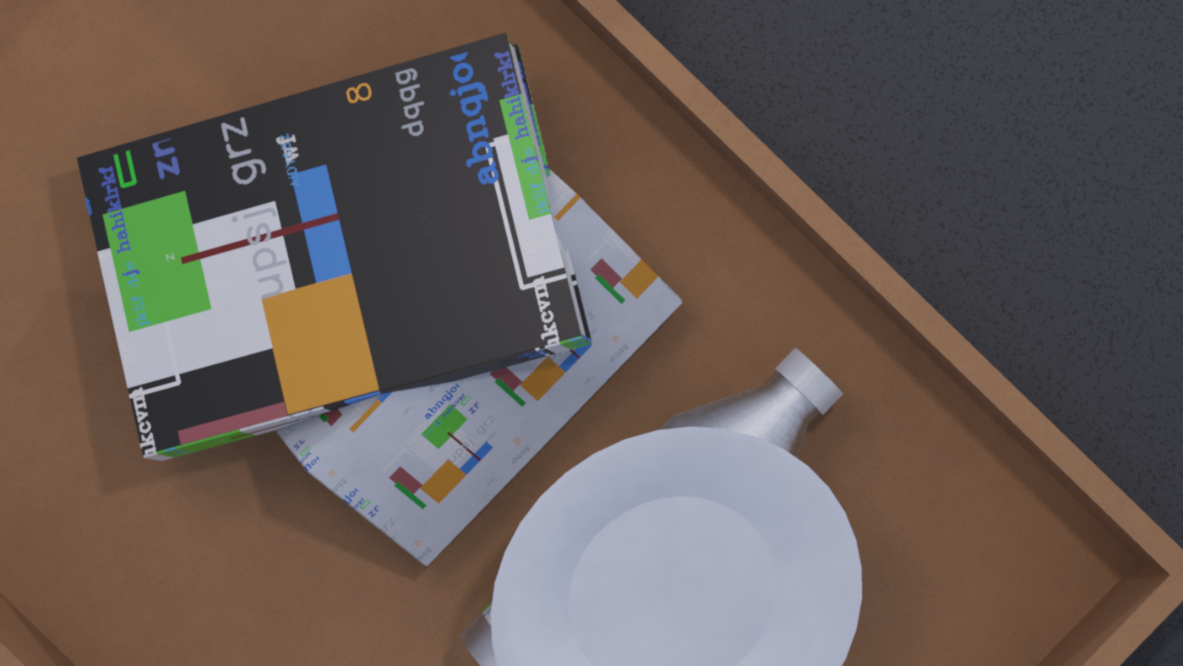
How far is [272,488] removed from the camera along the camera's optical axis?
131.1 cm

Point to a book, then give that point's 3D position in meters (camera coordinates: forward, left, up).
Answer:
(332, 248), at (1.232, 0.112, 0.036)

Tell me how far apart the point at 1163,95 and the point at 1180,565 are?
0.224m

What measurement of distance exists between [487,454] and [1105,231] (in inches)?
12.01

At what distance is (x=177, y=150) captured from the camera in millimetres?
1250

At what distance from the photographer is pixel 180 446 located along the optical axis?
1237mm

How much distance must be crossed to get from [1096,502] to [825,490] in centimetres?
11.9

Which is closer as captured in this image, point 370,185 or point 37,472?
point 370,185

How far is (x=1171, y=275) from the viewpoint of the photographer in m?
1.313

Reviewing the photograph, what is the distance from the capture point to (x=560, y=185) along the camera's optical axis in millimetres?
1233

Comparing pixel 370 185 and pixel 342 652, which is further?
pixel 342 652

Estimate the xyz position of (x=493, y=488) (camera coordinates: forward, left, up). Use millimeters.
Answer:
(1280, 44, -70)

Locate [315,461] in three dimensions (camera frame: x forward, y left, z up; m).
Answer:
(1.226, 0.119, -0.055)

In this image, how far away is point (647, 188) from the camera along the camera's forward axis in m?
1.310

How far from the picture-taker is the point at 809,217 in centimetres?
123.8

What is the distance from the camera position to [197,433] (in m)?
1.235

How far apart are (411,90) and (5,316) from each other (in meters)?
0.230
